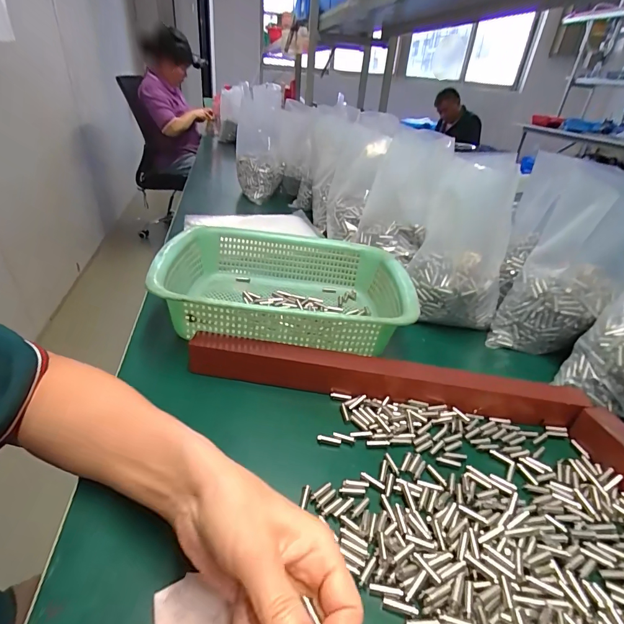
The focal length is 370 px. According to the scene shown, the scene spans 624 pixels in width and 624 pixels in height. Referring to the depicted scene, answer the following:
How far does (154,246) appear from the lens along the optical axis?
2490mm

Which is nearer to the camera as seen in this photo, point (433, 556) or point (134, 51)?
point (433, 556)

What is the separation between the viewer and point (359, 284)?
0.58 m

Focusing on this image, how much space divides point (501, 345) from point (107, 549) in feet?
1.56

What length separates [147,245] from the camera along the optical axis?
248.8cm

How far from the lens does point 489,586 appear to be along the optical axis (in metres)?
0.24

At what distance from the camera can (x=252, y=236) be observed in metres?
0.55

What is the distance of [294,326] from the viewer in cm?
46.9

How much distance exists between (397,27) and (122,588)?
1.34m

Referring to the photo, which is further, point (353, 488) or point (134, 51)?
point (134, 51)

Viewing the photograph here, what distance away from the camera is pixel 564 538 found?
0.910 ft

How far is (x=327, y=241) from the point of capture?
21.69 inches

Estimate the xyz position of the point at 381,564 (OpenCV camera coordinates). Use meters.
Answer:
(0.046, 0.166, 0.247)

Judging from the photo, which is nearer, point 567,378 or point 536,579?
point 536,579

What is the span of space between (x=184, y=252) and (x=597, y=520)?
500 millimetres

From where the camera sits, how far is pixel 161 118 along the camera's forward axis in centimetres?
186.1

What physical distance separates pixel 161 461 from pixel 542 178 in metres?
0.60

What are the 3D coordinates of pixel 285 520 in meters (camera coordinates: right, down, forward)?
(-0.015, 0.113, 0.202)

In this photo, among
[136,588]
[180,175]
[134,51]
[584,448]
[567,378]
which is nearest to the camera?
[136,588]

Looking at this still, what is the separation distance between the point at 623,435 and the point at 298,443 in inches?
11.70

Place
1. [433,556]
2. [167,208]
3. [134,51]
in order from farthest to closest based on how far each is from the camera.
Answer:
[167,208] → [134,51] → [433,556]

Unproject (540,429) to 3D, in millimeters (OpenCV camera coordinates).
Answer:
(229, 118, 374)

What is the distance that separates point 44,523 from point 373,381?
38.9 cm
